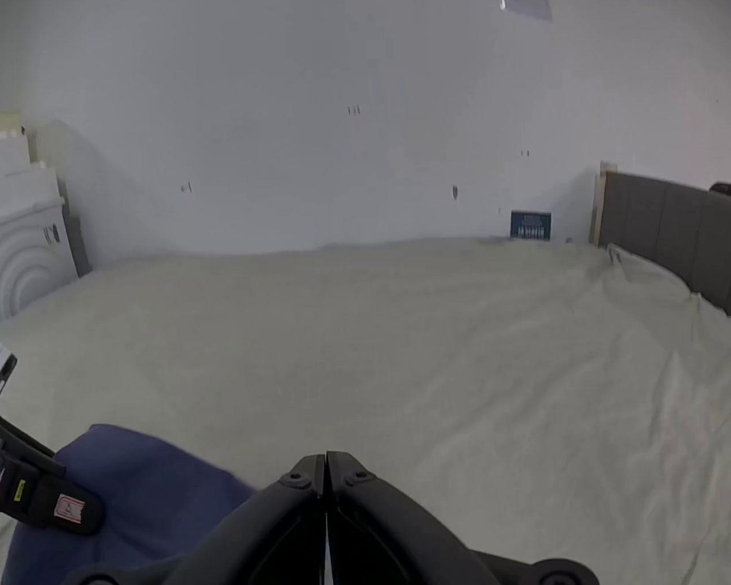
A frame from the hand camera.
Q1. What distance is the surface at <273, 72> from the camera at in cm?
A1. 91.9 centimeters

Q2. what depth is the surface at <522, 374> at
Give it in cm.
A2. 40.8 centimeters

Q3. How far into the scene is the surface at <394, 168>, counting from the camera in cm?
A3. 106.4 centimeters

Q4. Which is the more faraway one, the surface at <126, 284> or the surface at <128, 342>?
A4. the surface at <126, 284>

Q5. Please tell me the depth of the surface at <515, 227> as seen from the camera. Give it in cm.
A5. 114.0 centimeters

